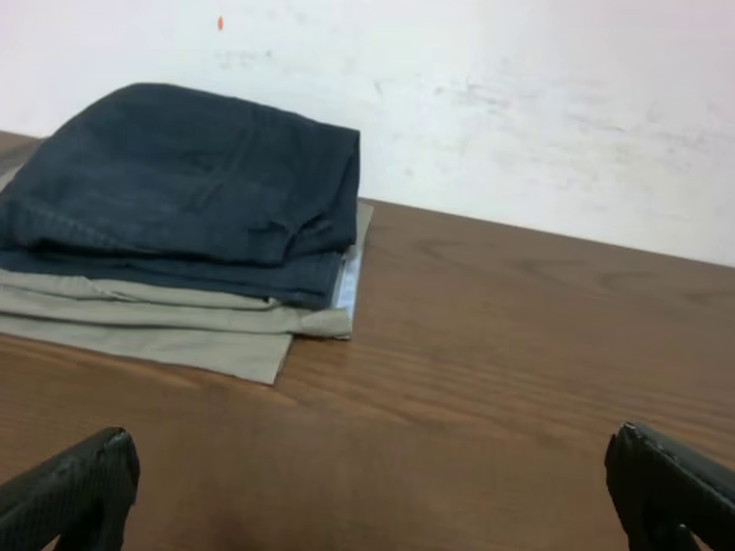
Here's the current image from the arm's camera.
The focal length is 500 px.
<question>Estimate depth: the surface at (530, 412).</question>
<answer>13.7 in</answer>
<question>Distance from the surface at (720, 175) to the surface at (149, 466)?</question>
<answer>25.2 in</answer>
<question>Please determine whether the surface at (720, 175) is closer to the camera than the surface at (149, 466).</question>
<answer>Nope</answer>
<question>Looking at this photo, what's the depth of the surface at (258, 66)?</question>
<answer>20.9 in</answer>
<question>Ranking the surface at (271, 216) and the surface at (74, 39) by distance from the camera, which comes out farther?</question>
<answer>The surface at (74, 39)</answer>
<question>how far away is the surface at (258, 66) from the surface at (530, 412)</question>
<answer>17.2 in</answer>
<question>How far is the surface at (401, 459) from where the picture was taken?</question>
<answer>11.6 in</answer>
<question>I'd like to know the distance between the surface at (74, 39) and the surface at (271, 216).</question>
<answer>13.7 in</answer>
